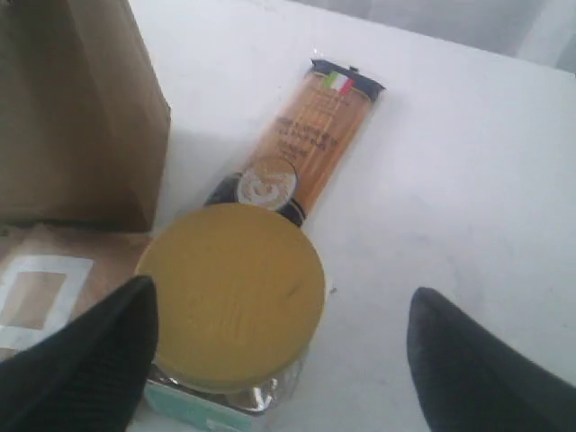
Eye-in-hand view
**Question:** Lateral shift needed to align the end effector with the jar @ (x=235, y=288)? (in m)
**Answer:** left by 0.023

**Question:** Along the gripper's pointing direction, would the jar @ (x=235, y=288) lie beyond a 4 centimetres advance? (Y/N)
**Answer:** Y.

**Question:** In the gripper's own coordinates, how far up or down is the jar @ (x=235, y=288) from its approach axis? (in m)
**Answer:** down by 0.041

